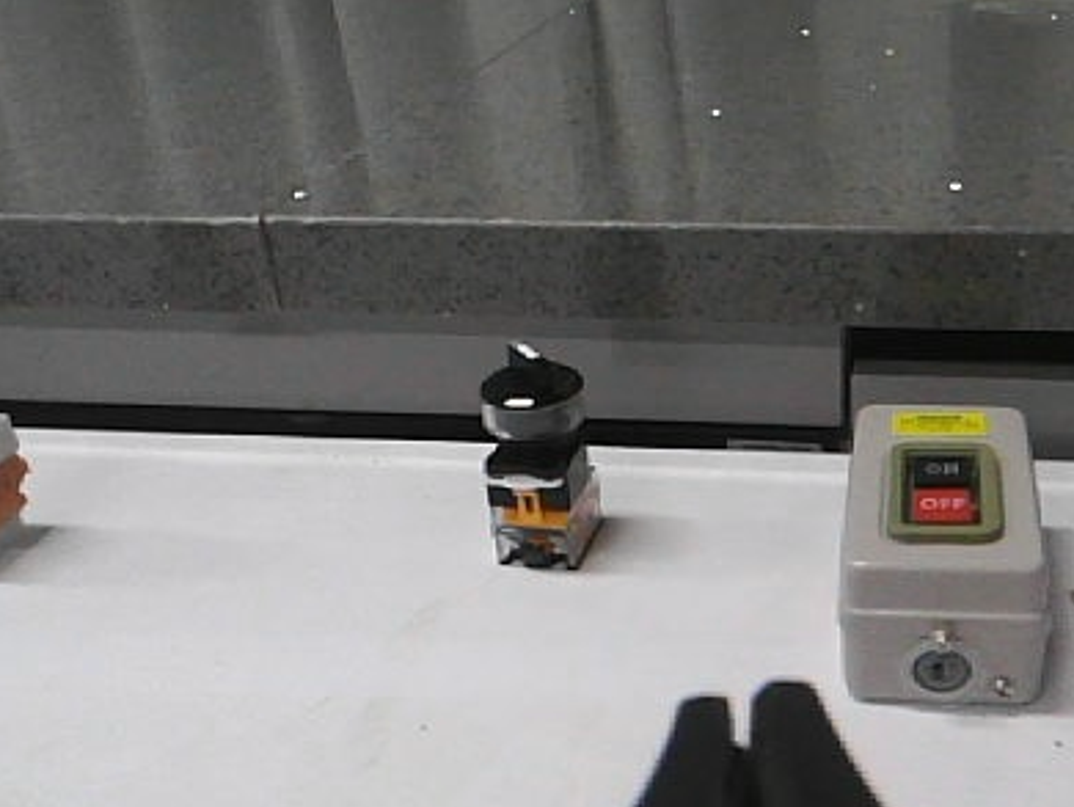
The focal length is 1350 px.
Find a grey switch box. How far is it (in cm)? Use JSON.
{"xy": [943, 535], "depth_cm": 38.3}
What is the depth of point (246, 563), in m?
0.482
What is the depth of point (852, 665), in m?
0.394
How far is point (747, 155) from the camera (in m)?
0.576
